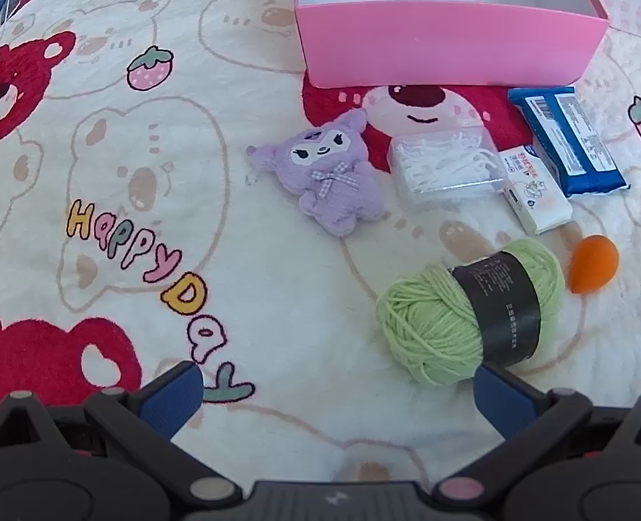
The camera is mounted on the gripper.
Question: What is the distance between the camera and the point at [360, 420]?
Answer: Approx. 10.8 inches.

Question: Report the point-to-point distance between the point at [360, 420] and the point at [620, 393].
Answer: Approx. 8.1 inches.

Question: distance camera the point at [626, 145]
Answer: Approx. 13.3 inches.

